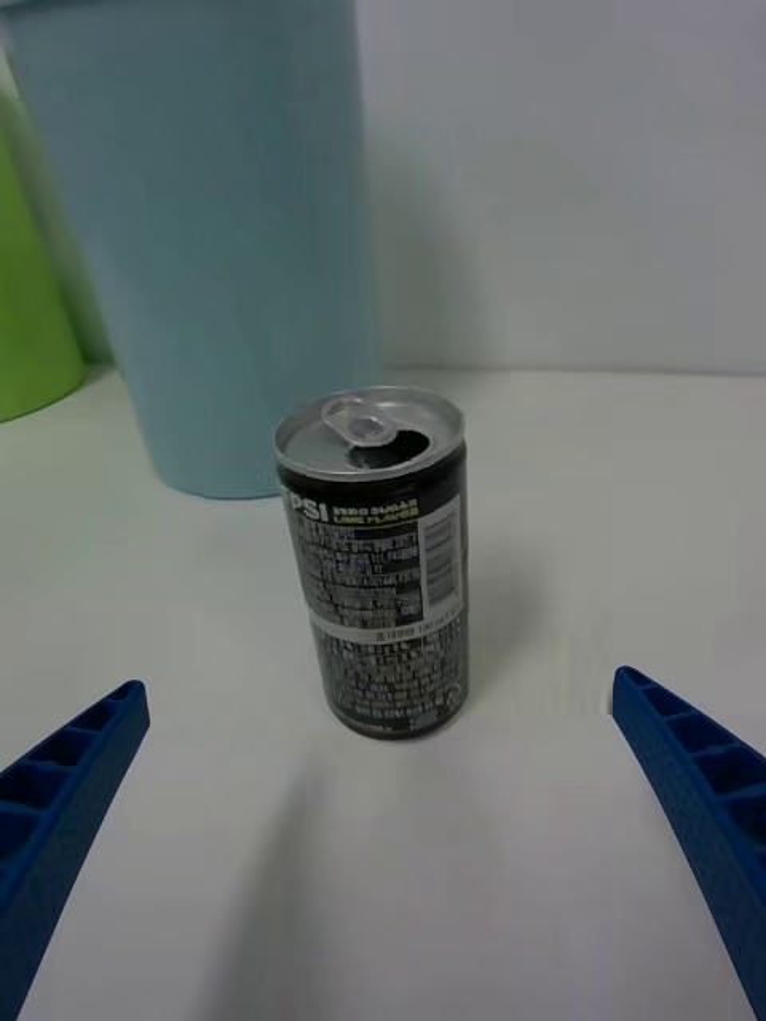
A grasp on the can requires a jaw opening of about 4.8 centimetres.
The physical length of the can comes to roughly 11.1 centimetres.
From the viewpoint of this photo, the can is 16.1 centimetres away.
